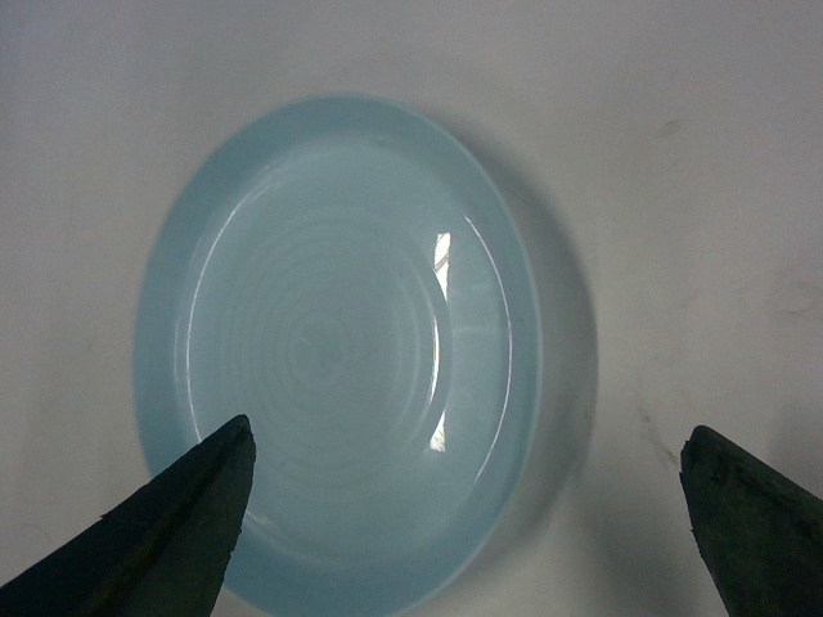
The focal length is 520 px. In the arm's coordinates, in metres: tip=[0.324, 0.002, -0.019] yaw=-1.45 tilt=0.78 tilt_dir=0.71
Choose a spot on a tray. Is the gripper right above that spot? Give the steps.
Tray: at (341, 348)
Spot straight below the gripper: (548, 415)
Offset right in the picture ≈ -0.075 m
Offset up in the picture ≈ 0.020 m
Picture right, in the arm's axes = (cos(yaw), sin(yaw)) = (cos(-1.45), sin(-1.45)) = (0.121, -0.993)
Picture up, in the arm's axes = (-sin(yaw), cos(yaw)) = (0.993, 0.121)
Move = offset right × picture right + offset up × picture up = -0.075 × (0.121, -0.993) + 0.020 × (0.993, 0.121) = (0.011, 0.077) m
New position = tip + move = (0.324, 0.002) + (0.011, 0.077) = (0.335, 0.079) m
Length of the move = √(0.011² + 0.077²) = 0.078 m
Lined up (within 0.02 m)? 0.078 ≥ 0.02, so no
